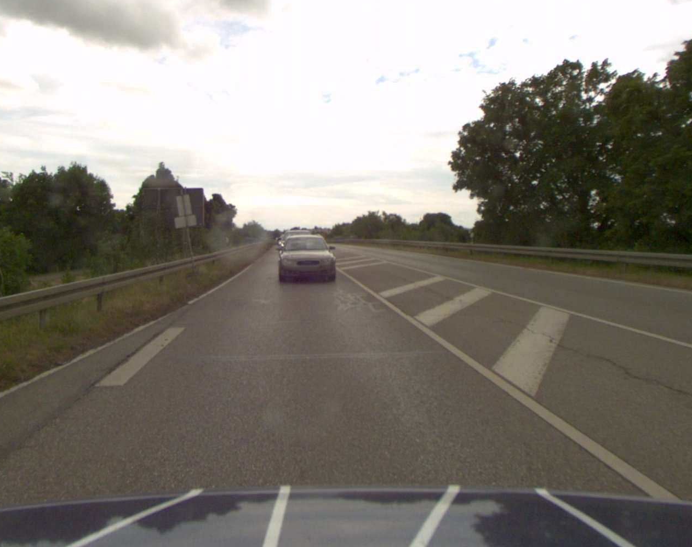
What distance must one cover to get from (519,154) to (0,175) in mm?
47188

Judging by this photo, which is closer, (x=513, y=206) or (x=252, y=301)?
(x=252, y=301)

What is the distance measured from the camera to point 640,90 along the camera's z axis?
64.7 feet

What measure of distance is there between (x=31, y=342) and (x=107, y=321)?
2104 millimetres

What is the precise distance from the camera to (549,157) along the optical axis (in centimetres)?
2587

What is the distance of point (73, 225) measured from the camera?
127 ft

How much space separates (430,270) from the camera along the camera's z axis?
20114 millimetres

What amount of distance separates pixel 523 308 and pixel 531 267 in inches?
389

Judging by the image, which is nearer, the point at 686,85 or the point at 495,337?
the point at 495,337

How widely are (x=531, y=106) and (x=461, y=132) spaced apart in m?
4.25

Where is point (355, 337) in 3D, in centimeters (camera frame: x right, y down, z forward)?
(8, 99, 794)

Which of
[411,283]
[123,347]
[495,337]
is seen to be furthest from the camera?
[411,283]

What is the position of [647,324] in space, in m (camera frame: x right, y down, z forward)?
(4.77, 0.79, 8.85)

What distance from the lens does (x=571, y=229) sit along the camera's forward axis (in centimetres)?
2270

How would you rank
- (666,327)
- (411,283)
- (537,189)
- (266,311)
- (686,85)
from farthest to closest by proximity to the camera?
(537,189)
(686,85)
(411,283)
(266,311)
(666,327)

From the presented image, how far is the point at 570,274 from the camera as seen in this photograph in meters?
17.0

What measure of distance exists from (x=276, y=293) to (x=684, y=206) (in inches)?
552

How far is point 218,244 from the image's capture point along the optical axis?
31.3m

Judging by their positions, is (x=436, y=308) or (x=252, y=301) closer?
(x=436, y=308)

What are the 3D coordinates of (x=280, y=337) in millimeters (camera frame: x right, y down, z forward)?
(-1107, 1006, 7907)

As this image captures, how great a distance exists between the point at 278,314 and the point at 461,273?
32.7 ft

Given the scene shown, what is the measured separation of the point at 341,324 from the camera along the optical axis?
9.02m

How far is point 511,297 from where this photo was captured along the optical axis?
39.6 feet
